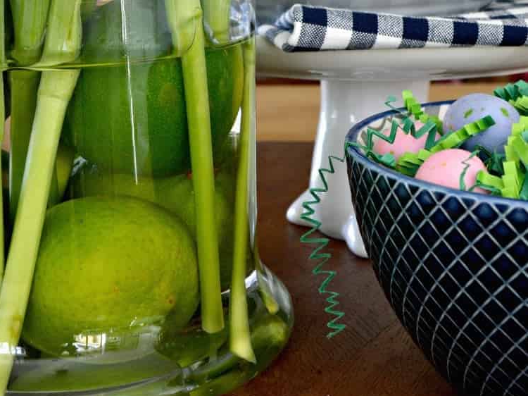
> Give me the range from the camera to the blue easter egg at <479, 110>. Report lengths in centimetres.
57.5 centimetres.
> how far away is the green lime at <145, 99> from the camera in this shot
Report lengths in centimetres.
56.6 centimetres.
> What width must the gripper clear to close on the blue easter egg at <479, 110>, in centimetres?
2.6 centimetres.
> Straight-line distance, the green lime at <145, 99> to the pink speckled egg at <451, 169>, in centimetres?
11.7 centimetres.
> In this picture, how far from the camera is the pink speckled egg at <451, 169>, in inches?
21.3 inches.
